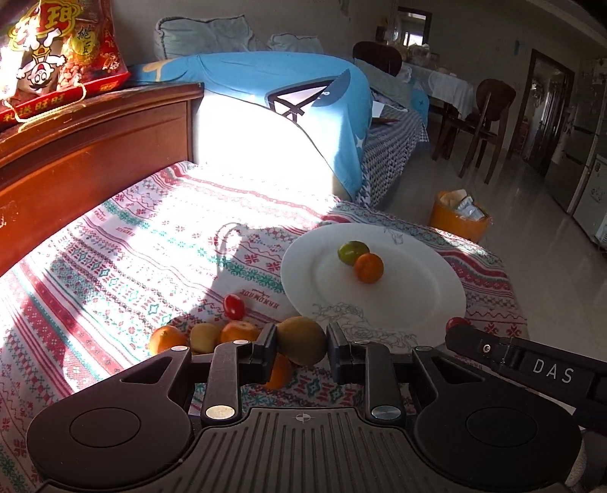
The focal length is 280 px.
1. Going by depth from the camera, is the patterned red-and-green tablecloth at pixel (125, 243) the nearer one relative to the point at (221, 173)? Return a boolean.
True
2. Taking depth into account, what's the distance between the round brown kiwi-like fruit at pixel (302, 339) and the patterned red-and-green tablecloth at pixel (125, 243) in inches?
10.9 inches.
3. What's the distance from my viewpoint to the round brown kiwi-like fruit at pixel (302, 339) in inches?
5.2 inches.
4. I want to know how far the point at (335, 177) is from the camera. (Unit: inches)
16.9 inches.
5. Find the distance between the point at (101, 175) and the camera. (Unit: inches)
12.8 inches.
